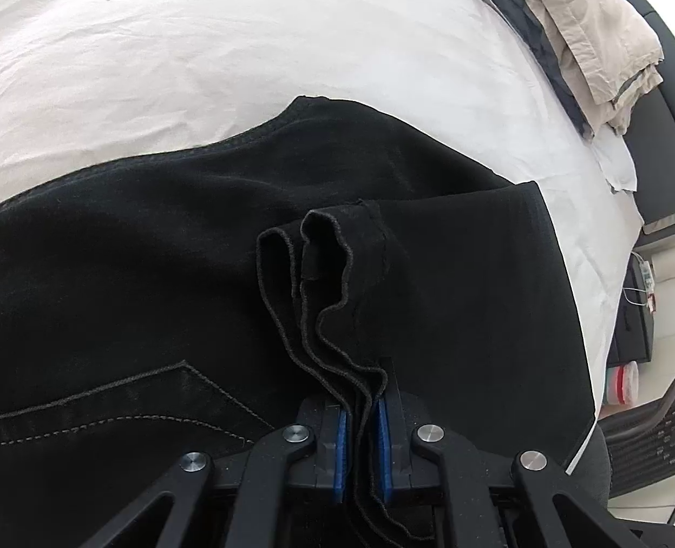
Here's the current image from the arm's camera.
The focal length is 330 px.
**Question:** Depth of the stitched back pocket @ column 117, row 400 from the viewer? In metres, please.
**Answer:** 0.087 metres

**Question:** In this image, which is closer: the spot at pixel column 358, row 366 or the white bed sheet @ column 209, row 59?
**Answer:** the spot at pixel column 358, row 366

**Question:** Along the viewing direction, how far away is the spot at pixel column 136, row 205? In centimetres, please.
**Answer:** 10.2 centimetres

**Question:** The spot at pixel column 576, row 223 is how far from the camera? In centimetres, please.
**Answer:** 42.1 centimetres

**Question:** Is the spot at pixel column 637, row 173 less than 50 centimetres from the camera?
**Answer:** nope

